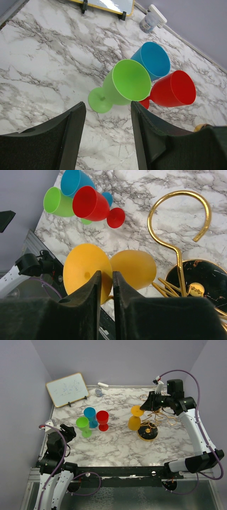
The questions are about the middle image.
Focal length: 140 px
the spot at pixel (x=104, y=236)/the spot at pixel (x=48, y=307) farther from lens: The spot at pixel (x=104, y=236).
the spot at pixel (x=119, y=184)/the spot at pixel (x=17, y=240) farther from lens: The spot at pixel (x=17, y=240).
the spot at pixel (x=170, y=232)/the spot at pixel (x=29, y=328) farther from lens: The spot at pixel (x=170, y=232).
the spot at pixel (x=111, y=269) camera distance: 14.1 centimeters.
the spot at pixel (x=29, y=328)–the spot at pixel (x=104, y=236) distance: 49.9 centimeters.
